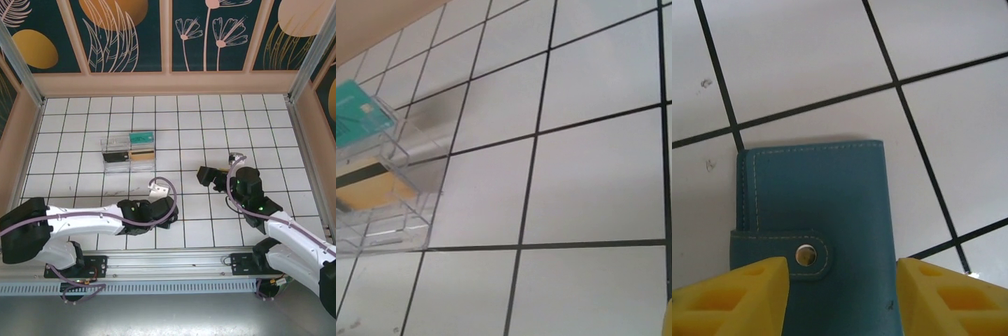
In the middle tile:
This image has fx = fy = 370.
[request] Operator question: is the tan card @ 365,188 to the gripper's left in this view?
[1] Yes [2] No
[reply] 1
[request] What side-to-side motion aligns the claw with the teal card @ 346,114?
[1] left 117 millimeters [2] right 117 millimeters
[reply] 1
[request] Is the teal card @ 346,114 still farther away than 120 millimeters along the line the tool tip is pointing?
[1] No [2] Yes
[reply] 2
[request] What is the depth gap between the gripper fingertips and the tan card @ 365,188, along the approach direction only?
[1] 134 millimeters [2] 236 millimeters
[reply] 2
